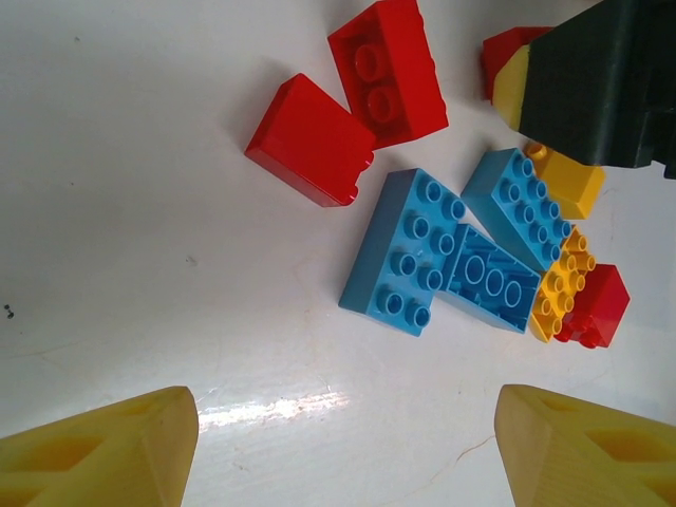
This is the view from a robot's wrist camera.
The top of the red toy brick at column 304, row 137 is 1.6 centimeters above the work surface.
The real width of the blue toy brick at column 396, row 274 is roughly 3.6 centimeters.
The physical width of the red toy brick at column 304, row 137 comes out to 4.0 centimeters.
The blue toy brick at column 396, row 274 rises 2.4 centimeters from the work surface.
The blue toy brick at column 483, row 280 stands 2.4 centimeters high.
